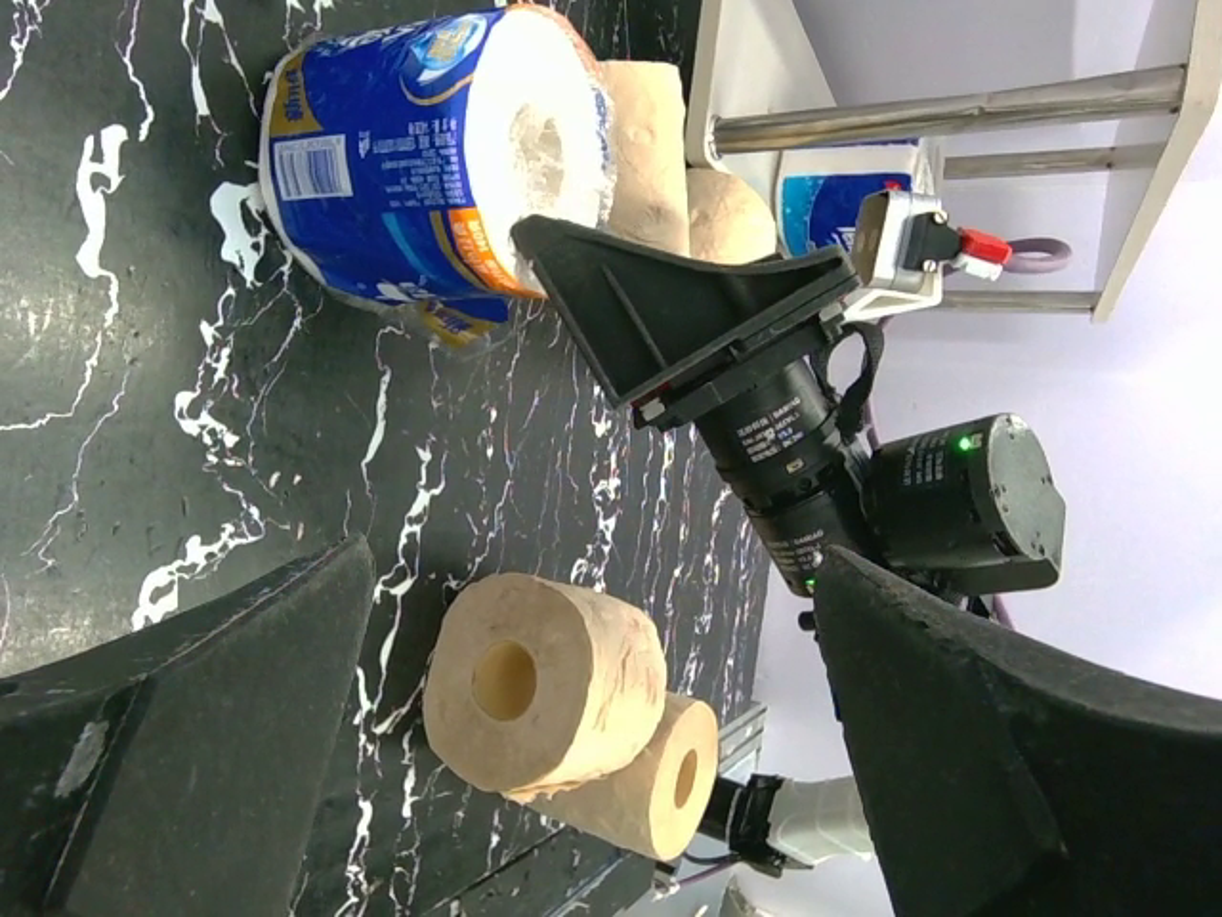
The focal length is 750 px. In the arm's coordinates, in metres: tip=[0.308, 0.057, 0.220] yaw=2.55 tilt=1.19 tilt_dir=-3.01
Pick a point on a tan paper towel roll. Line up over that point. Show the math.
Tan paper towel roll: pixel (545, 692)
Spot straight below the gripper: (49, 459)
Gap right in the image ≈ 0.176 m
Gap up in the image ≈ -0.148 m
Image right, in the arm's axes = (cos(yaw), sin(yaw)) = (cos(2.55), sin(2.55)) = (-0.830, 0.558)
Image up, in the arm's axes = (-sin(yaw), cos(yaw)) = (-0.558, -0.830)
Move = gap right × image right + gap up × image up = 0.176 × (-0.830, 0.558) + (-0.148) × (-0.558, -0.830) = (-0.063, 0.221) m
Target = tip + move = (0.308, 0.057) + (-0.063, 0.221) = (0.245, 0.278) m
Distance to move = √((-0.063)² + 0.221²) = 0.230 m
Lined up to begin with (within 0.02 m)? 0.230 ≥ 0.02, so no
